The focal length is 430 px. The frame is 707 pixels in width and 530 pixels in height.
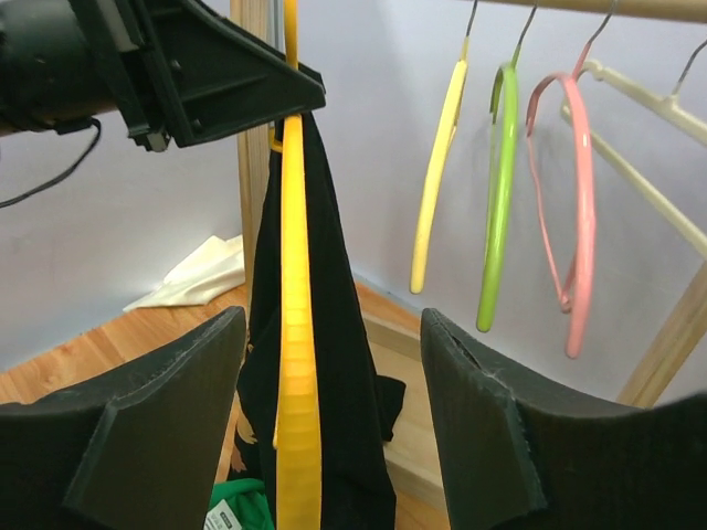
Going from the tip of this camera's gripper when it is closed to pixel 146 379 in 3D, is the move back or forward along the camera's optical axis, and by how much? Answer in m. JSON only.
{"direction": "back", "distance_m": 0.065}

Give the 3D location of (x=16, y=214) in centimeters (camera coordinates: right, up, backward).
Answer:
(-50.8, 7.2, -64.5)

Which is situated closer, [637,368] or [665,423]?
[665,423]

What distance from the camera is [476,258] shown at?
0.739m

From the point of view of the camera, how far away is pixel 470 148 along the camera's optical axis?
0.668 m

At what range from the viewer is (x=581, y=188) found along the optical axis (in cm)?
29.2

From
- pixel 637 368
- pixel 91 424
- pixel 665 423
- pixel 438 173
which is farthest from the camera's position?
pixel 637 368

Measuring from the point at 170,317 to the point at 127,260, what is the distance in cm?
14.5

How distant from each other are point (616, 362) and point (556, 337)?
91 mm

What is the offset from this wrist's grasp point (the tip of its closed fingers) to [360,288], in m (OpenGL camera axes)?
(0.028, -0.036, -0.757)

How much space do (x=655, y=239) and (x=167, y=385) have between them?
0.634 metres

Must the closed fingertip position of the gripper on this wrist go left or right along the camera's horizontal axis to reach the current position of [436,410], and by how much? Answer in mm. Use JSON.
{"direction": "right", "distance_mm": 31}

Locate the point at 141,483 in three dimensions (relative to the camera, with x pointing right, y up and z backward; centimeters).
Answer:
(-3.8, -4.0, -7.7)

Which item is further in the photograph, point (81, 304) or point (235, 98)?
point (81, 304)

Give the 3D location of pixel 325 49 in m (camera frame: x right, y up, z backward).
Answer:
(-0.046, 0.389, -0.780)

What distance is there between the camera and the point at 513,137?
0.320 meters

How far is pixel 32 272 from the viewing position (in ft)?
2.291

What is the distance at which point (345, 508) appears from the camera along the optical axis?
15.20 inches

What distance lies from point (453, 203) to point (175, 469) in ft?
2.246

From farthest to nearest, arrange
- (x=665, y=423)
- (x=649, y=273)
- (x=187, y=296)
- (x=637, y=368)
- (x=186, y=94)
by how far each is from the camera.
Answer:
(x=187, y=296) > (x=649, y=273) > (x=637, y=368) > (x=186, y=94) > (x=665, y=423)

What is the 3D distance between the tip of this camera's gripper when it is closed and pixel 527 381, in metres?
0.077

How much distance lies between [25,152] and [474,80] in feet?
2.171

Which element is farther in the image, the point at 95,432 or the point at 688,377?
the point at 688,377

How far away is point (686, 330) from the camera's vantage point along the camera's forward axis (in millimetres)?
396

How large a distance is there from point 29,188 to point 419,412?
681mm

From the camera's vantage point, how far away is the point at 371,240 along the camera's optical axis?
892 millimetres

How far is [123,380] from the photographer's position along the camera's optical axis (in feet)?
0.274
